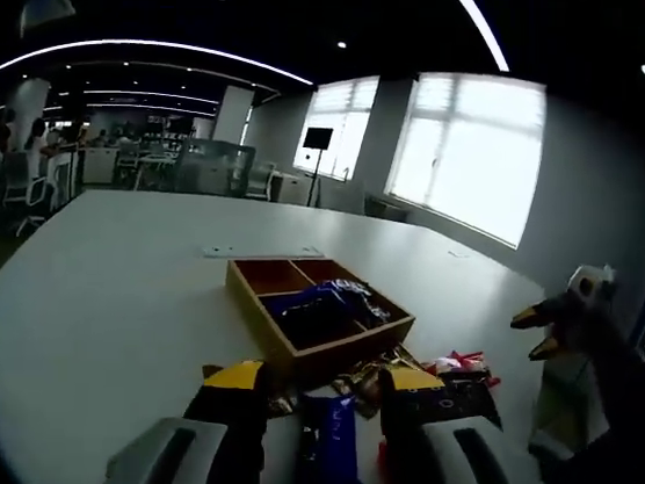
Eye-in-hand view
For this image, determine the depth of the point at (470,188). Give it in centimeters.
Roughly 214.2 cm
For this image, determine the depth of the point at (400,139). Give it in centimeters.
Roughly 275.8 cm
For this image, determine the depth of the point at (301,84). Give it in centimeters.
Roughly 423.5 cm
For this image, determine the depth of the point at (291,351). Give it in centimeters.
Roughly 20.2 cm
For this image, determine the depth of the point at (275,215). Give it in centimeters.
Roughly 89.0 cm
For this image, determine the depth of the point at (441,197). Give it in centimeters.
Roughly 241.4 cm
